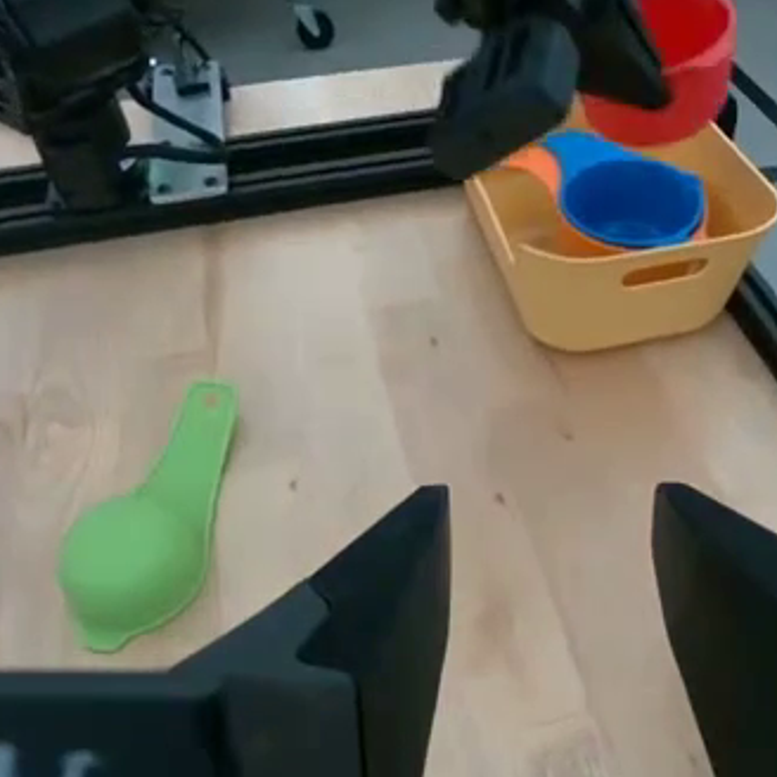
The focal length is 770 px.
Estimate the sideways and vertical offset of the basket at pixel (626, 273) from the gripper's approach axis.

Right: 6.4 centimeters / down: 2.6 centimeters

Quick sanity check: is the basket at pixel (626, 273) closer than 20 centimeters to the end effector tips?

No

